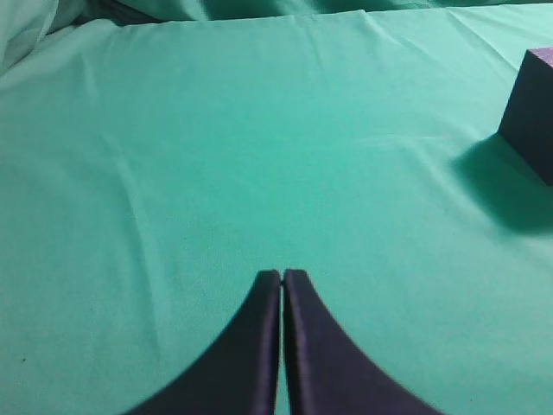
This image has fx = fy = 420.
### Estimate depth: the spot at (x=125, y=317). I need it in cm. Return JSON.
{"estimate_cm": 26.7}

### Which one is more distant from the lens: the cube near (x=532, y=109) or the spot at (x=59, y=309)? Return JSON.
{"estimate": "cube near (x=532, y=109)"}

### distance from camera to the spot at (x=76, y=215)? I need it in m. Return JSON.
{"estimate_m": 0.336}

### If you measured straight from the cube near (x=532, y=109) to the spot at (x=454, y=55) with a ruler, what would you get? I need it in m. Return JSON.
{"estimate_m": 0.190}

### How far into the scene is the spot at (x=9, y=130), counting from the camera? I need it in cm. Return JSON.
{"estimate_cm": 42.2}

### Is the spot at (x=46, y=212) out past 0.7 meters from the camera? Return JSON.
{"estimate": false}

